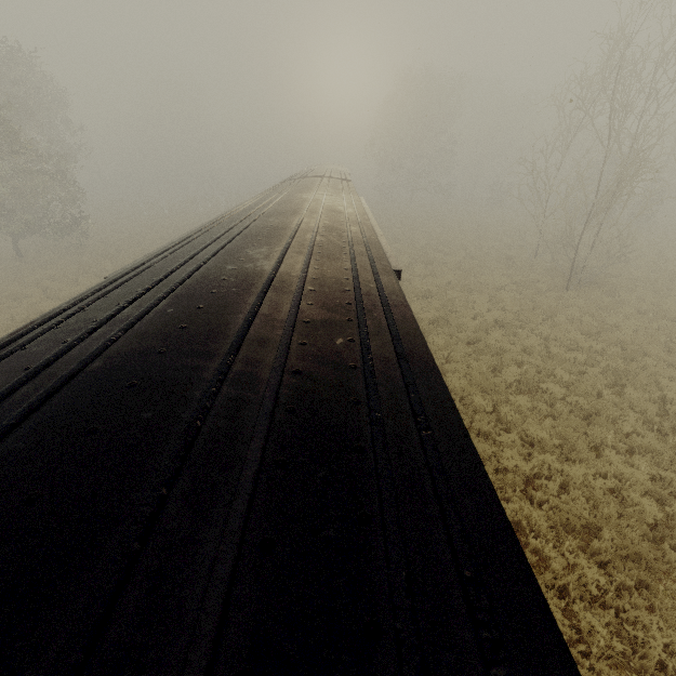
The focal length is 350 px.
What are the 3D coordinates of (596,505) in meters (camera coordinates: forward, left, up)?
(7.18, -5.34, -3.46)

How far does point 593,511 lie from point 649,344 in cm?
896

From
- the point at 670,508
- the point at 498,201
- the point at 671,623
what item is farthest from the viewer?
the point at 498,201

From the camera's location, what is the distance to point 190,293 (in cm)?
299

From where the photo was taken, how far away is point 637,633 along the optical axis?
508 centimetres

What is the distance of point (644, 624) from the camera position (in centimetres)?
540

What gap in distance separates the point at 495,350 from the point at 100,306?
1212cm

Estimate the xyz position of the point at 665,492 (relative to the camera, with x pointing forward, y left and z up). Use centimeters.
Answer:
(728, -686, -324)

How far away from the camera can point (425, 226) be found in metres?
31.9

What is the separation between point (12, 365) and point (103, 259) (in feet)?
86.7

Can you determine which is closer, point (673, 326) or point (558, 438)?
point (558, 438)

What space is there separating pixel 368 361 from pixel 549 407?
399 inches

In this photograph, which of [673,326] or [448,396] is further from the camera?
[673,326]

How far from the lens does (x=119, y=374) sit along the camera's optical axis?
1.90 metres

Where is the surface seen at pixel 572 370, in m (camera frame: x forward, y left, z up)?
(10.97, -7.42, -1.02)

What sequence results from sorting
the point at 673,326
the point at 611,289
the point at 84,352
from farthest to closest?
the point at 611,289 → the point at 673,326 → the point at 84,352

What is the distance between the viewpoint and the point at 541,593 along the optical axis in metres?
1.13

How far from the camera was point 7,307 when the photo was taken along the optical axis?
17.0 meters

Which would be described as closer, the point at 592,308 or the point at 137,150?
the point at 592,308

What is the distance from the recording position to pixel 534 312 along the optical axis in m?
15.0

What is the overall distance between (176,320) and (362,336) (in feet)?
4.42
